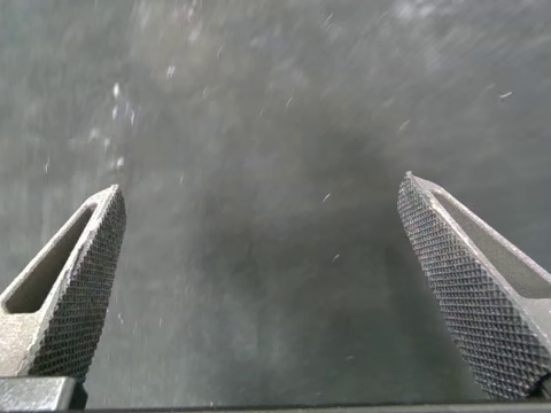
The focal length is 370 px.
> Depth to pixel (80, 111), please.
23.5 centimetres
> Please compute the straight-line distance between pixel (240, 132) and pixel (80, 111).
11.0 centimetres
> How far is pixel (240, 132) from where the picture was taken?
23.1 centimetres
> how far away is pixel (67, 353) from pixel (361, 208)
17.0 centimetres
> How far does the camera sit from pixel (312, 133)?
23.2 centimetres
